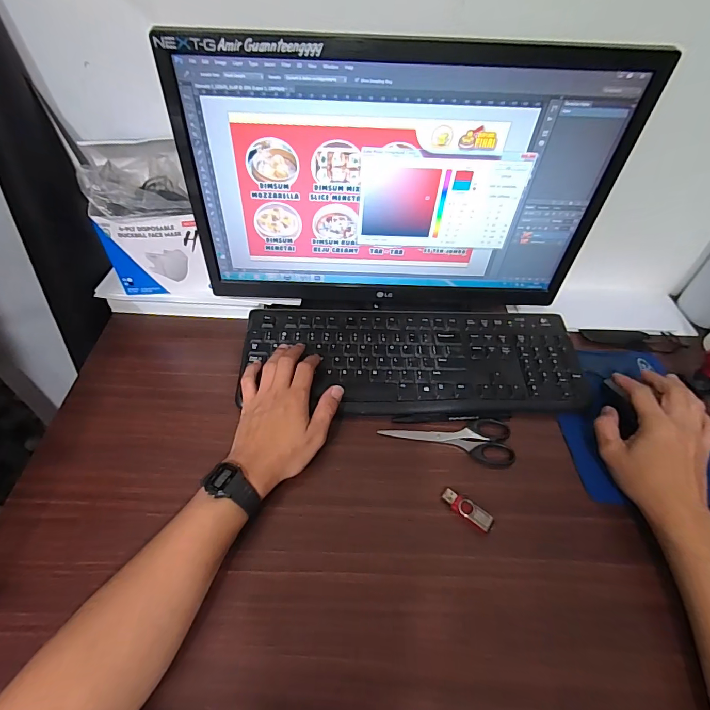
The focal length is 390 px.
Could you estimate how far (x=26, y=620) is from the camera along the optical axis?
345 mm

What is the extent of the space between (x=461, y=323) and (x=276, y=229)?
0.921 feet

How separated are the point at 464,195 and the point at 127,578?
1.533 feet

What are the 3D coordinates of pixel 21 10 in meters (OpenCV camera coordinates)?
(-0.342, -0.354, 0.380)

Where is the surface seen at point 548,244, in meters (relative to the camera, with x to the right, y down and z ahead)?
(0.224, -0.129, 0.461)

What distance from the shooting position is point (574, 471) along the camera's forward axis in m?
0.462

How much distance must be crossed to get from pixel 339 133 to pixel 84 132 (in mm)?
332

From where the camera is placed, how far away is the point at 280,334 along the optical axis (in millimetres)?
525

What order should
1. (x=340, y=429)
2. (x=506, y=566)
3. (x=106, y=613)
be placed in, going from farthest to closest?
(x=340, y=429) > (x=506, y=566) > (x=106, y=613)

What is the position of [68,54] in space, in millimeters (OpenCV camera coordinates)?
(-310, -325, 405)

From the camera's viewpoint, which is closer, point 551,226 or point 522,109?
point 522,109

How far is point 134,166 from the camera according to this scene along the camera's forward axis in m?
0.482

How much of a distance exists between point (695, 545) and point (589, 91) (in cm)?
41.7

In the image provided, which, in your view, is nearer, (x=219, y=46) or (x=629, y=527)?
(x=219, y=46)

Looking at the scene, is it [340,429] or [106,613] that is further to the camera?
[340,429]

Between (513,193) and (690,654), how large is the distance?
0.448m

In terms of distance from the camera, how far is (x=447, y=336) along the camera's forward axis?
53.9cm

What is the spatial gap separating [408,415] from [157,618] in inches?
12.18

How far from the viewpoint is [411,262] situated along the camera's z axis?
471 millimetres

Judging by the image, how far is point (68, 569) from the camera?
36.3 cm

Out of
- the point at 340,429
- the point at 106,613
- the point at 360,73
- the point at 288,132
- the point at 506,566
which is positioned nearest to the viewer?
the point at 106,613

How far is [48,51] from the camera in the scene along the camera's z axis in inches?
15.88

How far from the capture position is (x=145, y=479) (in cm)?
43.4
